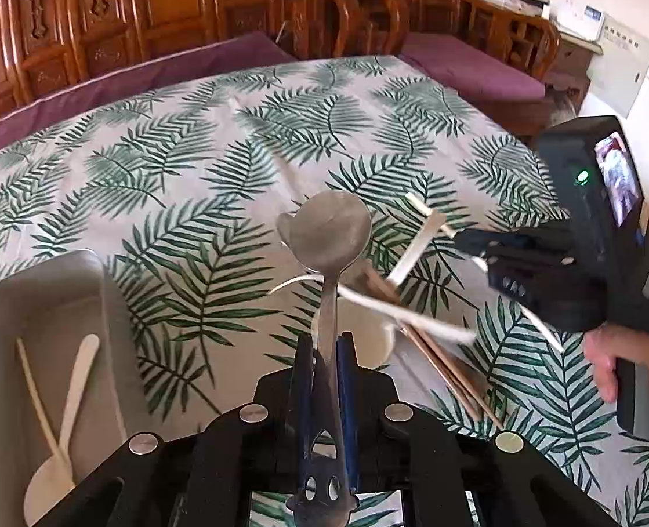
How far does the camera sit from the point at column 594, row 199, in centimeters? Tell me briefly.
From the viewpoint of this photo, the point at column 594, row 199 is 12.9 centimeters away.
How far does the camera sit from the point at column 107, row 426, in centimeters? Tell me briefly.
From the viewpoint of this photo, the point at column 107, row 426 is 18.6 centimeters away.
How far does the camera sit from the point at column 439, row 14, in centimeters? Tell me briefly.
From the viewpoint of this photo, the point at column 439, row 14 is 116.7 centimeters away.
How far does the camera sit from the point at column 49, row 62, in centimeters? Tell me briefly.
From the viewpoint of this photo, the point at column 49, row 62 is 74.9 centimeters away.
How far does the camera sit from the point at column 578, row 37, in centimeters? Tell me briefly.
From the viewpoint of this photo, the point at column 578, row 37 is 102.3 centimeters away.
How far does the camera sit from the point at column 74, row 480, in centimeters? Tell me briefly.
From the viewpoint of this photo, the point at column 74, row 480 is 15.6 centimeters away.
